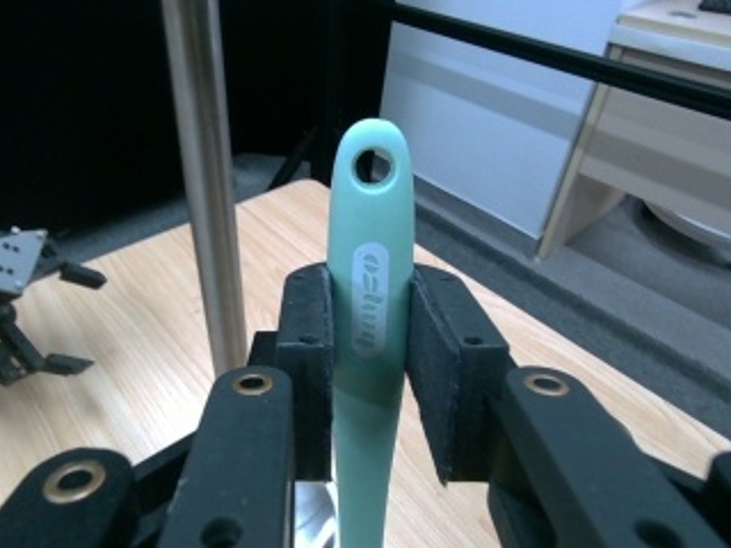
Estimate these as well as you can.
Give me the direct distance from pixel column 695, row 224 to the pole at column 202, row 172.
1.95 m
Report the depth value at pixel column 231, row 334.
0.23 m
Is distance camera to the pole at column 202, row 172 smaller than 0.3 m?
Yep
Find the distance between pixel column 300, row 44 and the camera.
1.84 m
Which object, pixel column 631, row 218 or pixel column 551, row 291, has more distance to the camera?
Pixel column 631, row 218
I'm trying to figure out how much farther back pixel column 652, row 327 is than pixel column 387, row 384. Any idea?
1.39 m
